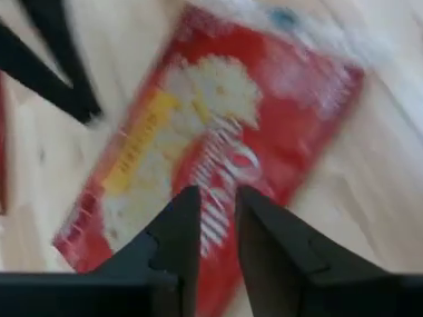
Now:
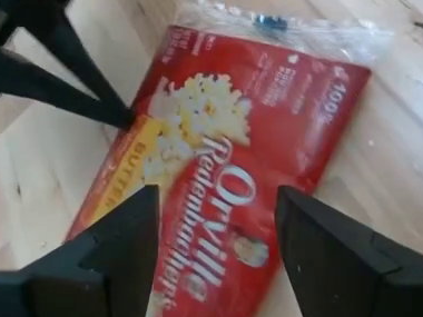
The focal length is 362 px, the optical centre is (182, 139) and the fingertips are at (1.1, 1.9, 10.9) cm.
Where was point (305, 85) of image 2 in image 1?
[311, 79]
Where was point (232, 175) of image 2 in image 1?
[240, 154]
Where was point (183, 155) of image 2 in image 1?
[195, 130]
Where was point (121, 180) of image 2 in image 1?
[135, 147]
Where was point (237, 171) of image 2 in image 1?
[245, 151]
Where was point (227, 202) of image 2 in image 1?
[234, 178]
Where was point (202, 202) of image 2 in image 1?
[211, 175]
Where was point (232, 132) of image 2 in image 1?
[242, 115]
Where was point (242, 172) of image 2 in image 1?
[249, 153]
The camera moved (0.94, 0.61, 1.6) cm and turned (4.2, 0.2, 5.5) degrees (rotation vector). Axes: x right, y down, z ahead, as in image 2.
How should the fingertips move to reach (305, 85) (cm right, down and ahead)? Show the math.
Match in image 1: (311, 79)
Lens distortion: small
Without the rotation = (311, 79) rotated by (-4.2, -0.2, -5.5) degrees = (303, 94)
Shift in y = 94 − 85 = 9 px, too small to triangulate
Estimated depth ≈ 14.6 cm
Right of the camera = (x − centre x) × depth / focal length = (305 − 182) × 14.6 / 362 = 5.0 cm
Down from the camera = (y − centre y) × depth / focal length = (85 − 139) × 14.6 / 362 = -2.2 cm
From the fingertips = (right, down, depth) − fingertips = (5.0, -2.2, 14.6) − (1.1, 1.9, 10.9) = (3.9, -4.1, 3.7) cm
Between the fingers? no
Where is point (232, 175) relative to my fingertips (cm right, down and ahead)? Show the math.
Match in image 1: (240, 154)
Lens distortion: small
Without the rotation = (240, 154) rotated by (-4.2, -0.2, -5.5) degrees = (241, 175)
Shift in x = 241 − 232 = 9 px, too small to triangulate
Estimated depth ≈ 15.3 cm
Right of the camera = (x − centre x) × depth / focal length = (232 − 182) × 15.3 / 362 = 2.1 cm
Down from the camera = (y − centre y) × depth / focal length = (175 − 139) × 15.3 / 362 = 1.5 cm
From the fingertips = (right, down, depth) − fingertips = (2.1, 1.5, 15.3) − (1.1, 1.9, 10.9) = (1.0, -0.4, 4.4) cm
Between the fingers? no
